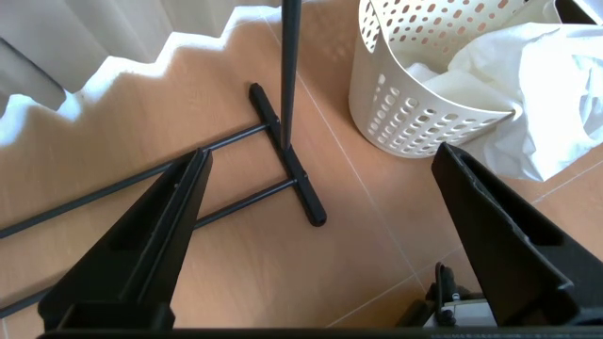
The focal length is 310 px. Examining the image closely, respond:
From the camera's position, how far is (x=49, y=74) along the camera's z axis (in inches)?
26.78

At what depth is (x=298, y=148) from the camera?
0.794 meters

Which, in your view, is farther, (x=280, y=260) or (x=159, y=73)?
(x=159, y=73)

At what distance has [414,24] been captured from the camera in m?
0.771

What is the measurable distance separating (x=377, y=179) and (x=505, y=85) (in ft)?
1.139

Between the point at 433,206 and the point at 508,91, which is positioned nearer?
the point at 508,91

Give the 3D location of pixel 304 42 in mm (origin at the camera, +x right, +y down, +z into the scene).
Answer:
(20, -367, 903)

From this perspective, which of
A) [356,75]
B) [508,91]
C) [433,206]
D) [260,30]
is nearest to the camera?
[508,91]

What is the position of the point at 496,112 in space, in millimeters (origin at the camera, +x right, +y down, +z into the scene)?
(313, -88, 485)

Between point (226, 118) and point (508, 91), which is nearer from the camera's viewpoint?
point (508, 91)

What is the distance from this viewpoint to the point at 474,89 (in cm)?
56.9

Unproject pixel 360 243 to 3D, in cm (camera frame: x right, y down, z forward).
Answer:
(14.5, 17.5, 72.0)

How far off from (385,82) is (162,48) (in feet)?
2.040

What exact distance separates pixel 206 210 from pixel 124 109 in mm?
356

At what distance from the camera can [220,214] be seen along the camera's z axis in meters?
0.707

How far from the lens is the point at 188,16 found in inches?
31.11

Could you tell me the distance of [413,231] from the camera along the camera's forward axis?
0.736 meters

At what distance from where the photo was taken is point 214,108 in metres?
0.818

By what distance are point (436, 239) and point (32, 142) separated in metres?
1.017

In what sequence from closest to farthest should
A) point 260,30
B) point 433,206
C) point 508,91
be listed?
point 508,91 → point 433,206 → point 260,30

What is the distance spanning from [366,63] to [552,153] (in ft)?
1.125

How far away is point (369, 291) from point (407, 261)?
11.3 centimetres

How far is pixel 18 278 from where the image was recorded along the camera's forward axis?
0.663 m
